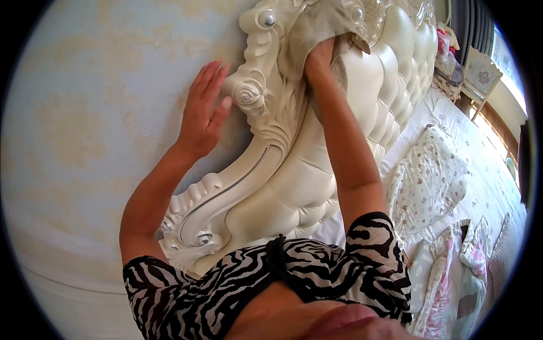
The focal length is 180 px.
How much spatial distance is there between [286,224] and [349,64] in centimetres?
50.5

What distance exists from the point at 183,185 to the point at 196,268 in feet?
1.210

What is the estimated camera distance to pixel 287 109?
1.049 ft

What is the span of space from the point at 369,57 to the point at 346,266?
450 millimetres

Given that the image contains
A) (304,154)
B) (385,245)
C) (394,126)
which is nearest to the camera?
(385,245)

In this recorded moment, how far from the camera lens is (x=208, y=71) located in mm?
238

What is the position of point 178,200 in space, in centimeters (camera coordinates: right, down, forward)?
(-20.5, 8.5, 36.4)

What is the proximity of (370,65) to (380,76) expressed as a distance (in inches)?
2.85

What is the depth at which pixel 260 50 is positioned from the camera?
0.246m

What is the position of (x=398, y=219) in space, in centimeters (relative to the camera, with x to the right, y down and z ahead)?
(69.5, 28.7, 68.6)

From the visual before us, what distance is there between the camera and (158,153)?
31.3cm

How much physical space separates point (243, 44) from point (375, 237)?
39.0 cm

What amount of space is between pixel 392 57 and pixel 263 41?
44.4 cm

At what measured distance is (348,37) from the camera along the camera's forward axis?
26.9cm

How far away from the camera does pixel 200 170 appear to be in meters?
0.441

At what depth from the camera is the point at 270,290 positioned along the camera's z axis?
0.194 metres

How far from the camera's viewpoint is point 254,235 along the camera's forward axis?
1.694 ft

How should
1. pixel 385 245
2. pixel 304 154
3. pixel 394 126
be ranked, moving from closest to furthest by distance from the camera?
pixel 385 245, pixel 304 154, pixel 394 126

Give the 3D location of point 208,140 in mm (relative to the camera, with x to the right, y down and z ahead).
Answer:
(-88, -37, 254)

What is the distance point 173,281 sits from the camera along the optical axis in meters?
0.213

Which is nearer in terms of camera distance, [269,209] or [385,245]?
[385,245]

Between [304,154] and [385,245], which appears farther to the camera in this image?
[304,154]
